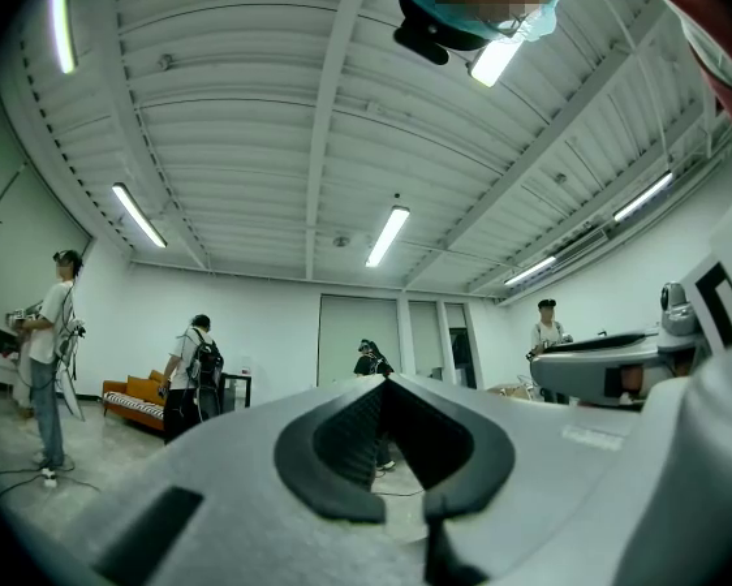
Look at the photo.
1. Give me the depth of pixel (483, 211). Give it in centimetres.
198.1 cm.
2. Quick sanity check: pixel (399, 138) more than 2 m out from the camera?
No.
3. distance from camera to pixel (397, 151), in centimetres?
153.5 cm.
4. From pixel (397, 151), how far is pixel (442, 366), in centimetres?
410.2 cm.
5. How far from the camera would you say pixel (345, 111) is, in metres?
1.186 m.
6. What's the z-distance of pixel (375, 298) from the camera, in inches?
162.1 in.
